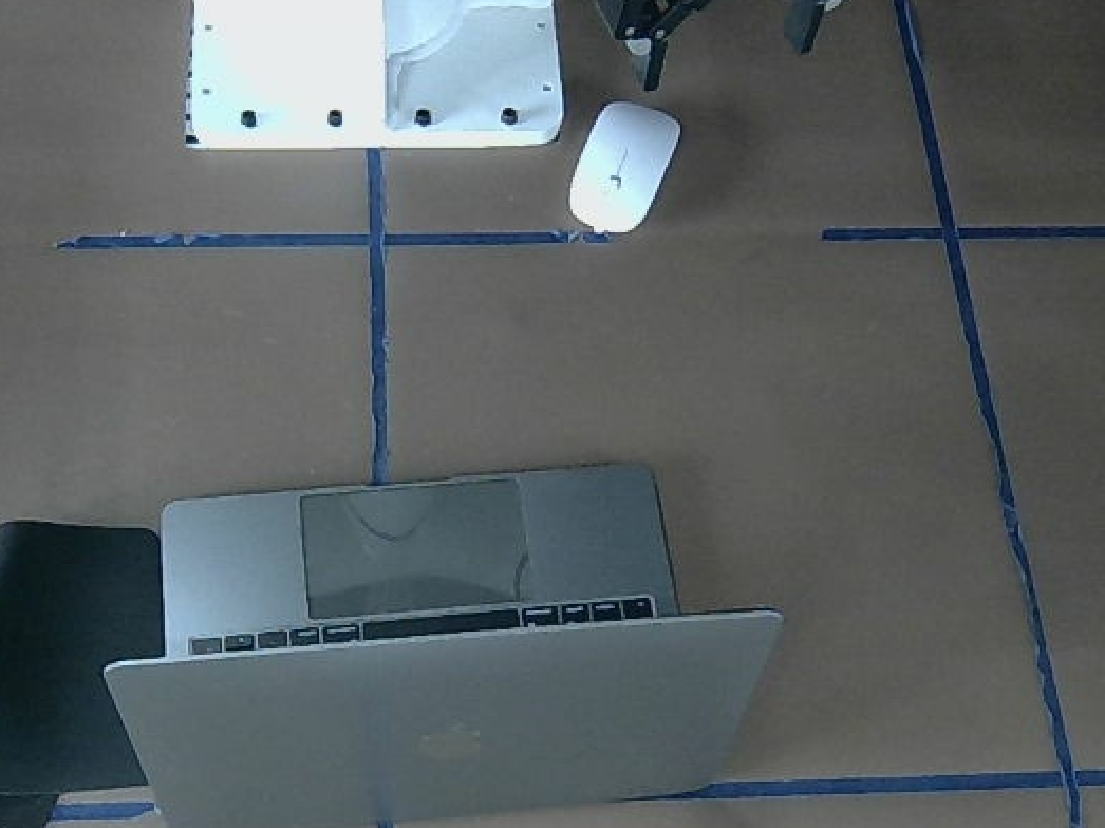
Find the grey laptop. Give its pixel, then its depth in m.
(336, 662), 0.651 m
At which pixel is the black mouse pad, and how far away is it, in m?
(34, 719), 0.838 m
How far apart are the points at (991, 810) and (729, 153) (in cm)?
50.0
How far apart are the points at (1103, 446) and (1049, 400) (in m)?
0.047
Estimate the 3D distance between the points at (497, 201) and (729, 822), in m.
0.464
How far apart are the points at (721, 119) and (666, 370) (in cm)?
22.7
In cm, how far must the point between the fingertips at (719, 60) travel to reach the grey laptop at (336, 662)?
40.2
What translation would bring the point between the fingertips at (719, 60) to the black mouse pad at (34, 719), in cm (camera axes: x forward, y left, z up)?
4.6, 38.6, -36.1
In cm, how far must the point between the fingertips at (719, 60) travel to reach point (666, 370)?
22.3
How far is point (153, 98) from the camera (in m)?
1.036
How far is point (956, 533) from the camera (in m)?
0.922
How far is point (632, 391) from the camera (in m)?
0.959
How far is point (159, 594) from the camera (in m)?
0.882
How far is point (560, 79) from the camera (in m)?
1.051
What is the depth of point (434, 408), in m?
0.946
